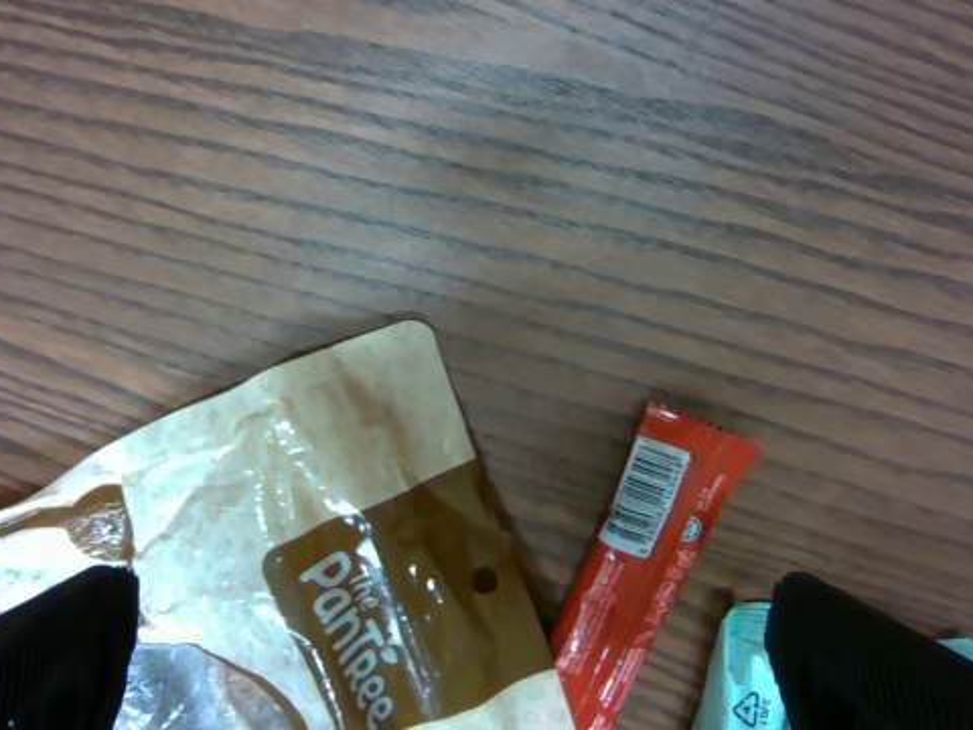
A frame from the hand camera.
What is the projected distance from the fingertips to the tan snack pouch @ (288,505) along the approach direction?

2.7 in.

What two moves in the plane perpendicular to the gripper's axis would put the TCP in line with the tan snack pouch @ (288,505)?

Left 1.7 in, then down 1.4 in.

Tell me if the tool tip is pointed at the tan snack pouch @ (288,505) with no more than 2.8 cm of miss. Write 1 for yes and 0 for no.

0

